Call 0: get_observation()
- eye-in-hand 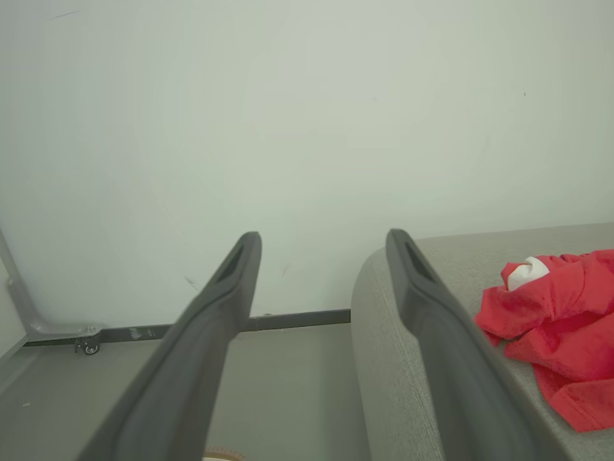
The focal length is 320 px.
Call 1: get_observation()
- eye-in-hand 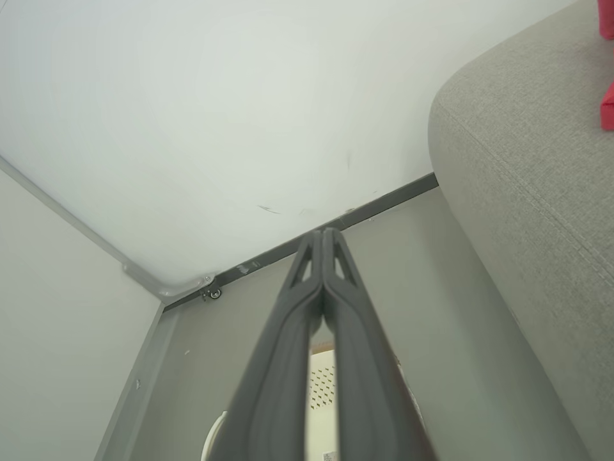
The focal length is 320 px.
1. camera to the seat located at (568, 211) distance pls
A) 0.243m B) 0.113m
A
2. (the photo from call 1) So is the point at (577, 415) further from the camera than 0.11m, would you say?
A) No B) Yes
B
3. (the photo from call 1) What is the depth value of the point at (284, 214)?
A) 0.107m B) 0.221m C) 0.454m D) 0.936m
D
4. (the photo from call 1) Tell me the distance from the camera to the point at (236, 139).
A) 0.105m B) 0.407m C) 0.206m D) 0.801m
D
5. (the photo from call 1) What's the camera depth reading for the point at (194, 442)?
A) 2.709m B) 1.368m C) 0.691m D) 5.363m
C
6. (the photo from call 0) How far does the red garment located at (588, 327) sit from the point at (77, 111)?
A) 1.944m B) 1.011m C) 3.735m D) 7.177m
B
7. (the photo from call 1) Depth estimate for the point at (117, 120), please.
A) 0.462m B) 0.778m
B
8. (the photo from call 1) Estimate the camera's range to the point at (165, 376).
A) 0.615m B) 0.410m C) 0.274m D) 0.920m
D
